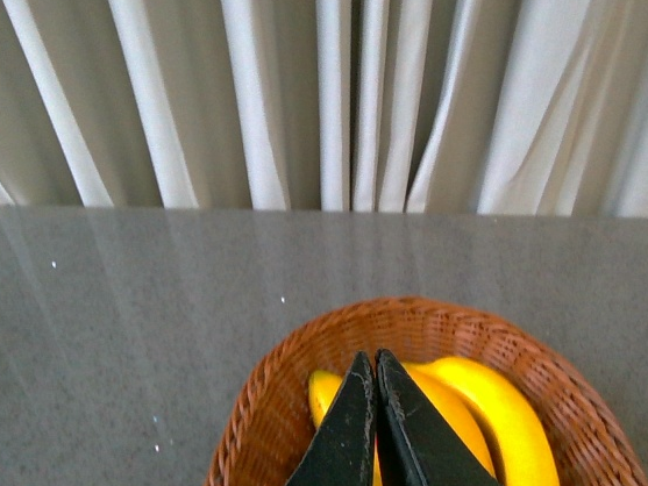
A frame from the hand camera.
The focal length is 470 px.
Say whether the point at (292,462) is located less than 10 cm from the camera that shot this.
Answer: nope
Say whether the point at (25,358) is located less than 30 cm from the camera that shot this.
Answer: nope
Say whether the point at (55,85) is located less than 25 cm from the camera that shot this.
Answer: nope
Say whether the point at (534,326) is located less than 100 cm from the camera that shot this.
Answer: yep
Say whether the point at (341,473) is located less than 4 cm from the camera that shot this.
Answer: nope
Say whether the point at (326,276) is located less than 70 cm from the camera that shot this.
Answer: yep
